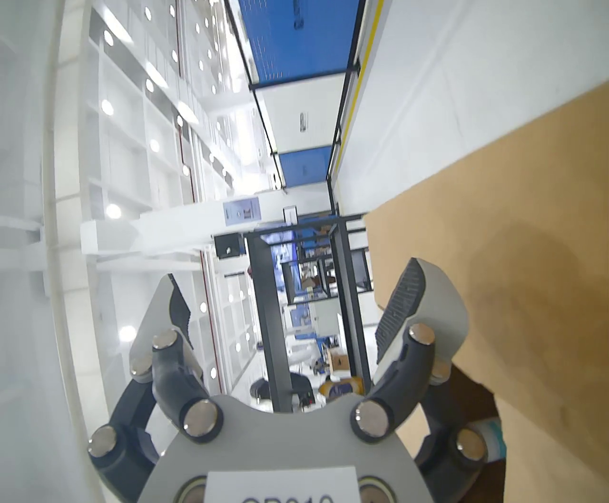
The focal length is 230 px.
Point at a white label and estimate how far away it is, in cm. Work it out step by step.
Location: (322, 484)
Endpoints: (206, 484), (358, 484)
Apparent span = 358 - 206 = 152 px
Physical span ~ 3.2 cm
Depth = focal length * physical span / apparent span = 230 * 3.2 / 152 = 4.8 cm
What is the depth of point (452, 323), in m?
0.074
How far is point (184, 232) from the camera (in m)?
3.693
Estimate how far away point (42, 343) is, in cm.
234.3
